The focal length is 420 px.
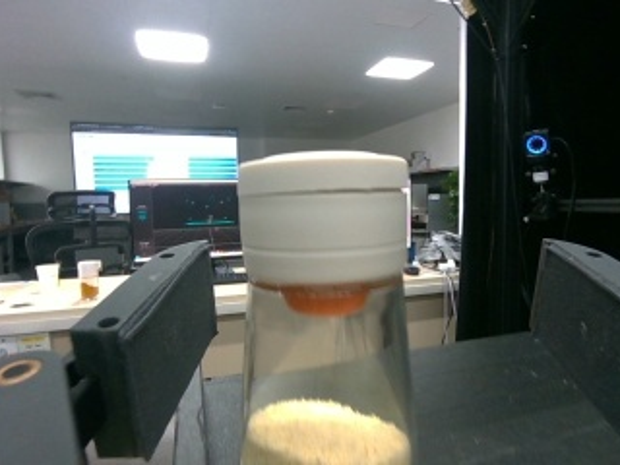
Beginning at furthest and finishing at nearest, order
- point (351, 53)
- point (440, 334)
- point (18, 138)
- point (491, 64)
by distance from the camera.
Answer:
point (18, 138) → point (351, 53) → point (440, 334) → point (491, 64)

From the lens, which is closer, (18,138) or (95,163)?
(95,163)

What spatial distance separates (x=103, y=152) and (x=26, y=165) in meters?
1.917

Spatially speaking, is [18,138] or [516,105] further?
[18,138]

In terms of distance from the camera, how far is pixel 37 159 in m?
5.038

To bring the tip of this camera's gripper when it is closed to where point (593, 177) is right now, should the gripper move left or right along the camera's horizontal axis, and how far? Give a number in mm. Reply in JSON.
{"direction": "right", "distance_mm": 661}

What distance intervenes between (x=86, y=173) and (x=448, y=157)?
3.422m

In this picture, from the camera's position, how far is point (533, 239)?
1.092 metres

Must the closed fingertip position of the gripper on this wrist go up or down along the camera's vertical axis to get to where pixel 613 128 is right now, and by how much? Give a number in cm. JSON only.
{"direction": "up", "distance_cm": 24.4}

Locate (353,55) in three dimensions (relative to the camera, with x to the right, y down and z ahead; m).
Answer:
(0.335, -1.338, 3.158)

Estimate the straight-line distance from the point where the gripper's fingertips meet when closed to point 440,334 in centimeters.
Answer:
146.9

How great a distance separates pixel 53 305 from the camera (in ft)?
4.485

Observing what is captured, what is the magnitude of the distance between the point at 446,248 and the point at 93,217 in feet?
5.491

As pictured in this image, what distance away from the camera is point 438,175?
4533mm

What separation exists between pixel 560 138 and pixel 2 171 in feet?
18.607

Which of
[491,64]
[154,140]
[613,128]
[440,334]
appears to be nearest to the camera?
[613,128]

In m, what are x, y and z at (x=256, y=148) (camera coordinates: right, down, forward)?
(-0.627, -1.014, 5.135)

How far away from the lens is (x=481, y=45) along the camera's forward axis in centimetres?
108.3

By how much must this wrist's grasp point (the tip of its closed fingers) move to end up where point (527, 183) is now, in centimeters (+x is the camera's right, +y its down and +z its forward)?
(56.2, -14.0, 96.5)

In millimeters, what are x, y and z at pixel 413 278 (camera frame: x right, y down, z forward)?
(367, 160, 1461)

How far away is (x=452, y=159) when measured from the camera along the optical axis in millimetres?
4275

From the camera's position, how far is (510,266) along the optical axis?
3.654ft

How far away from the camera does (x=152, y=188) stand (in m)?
1.690

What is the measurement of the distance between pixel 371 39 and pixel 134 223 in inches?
83.03

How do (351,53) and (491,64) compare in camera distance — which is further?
(351,53)

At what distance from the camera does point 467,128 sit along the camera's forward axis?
3.641 ft

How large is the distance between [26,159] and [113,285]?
433.0 cm
